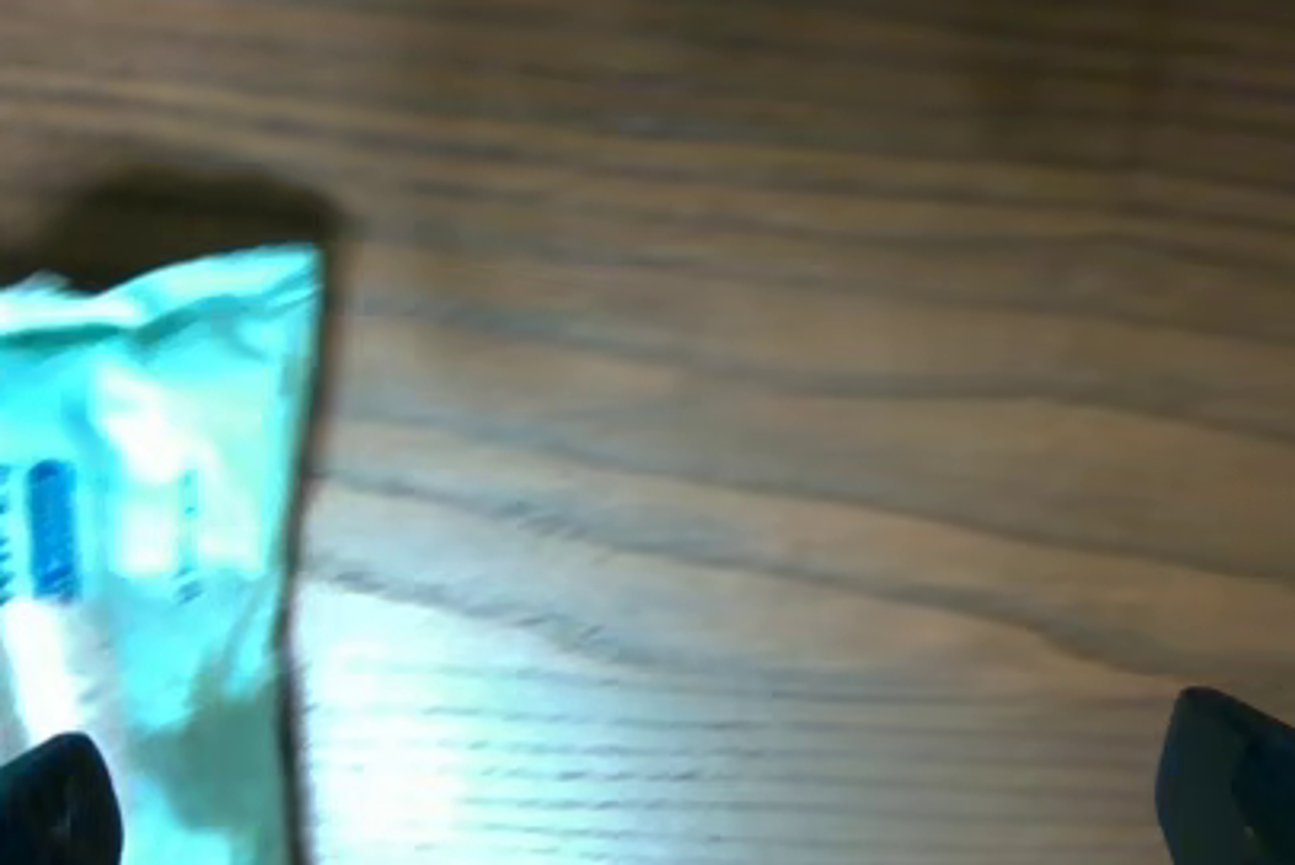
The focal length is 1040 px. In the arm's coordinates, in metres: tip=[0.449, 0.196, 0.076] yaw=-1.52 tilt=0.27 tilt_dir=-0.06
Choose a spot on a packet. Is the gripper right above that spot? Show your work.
Packet: pixel (49, 451)
Spot straight below the gripper: (595, 556)
Error right in the picture ≈ -0.071 m
Error up in the picture ≈ 0.025 m
Picture right, in the arm's axes = (cos(yaw), sin(yaw)) = (cos(-1.52), sin(-1.52)) = (0.051, -0.999)
Picture up, in the arm's axes = (-sin(yaw), cos(yaw)) = (0.999, 0.051)
Move = error right × picture right + error up × picture up = -0.071 × (0.051, -0.999) + 0.025 × (0.999, 0.051) = (0.021, 0.072) m
Target = tip + move = (0.449, 0.196) + (0.021, 0.072) = (0.470, 0.268) m
Length of the move = √(0.021² + 0.072²) = 0.075 m
Lined up (within 0.02 m)? 0.075 ≥ 0.02, so no
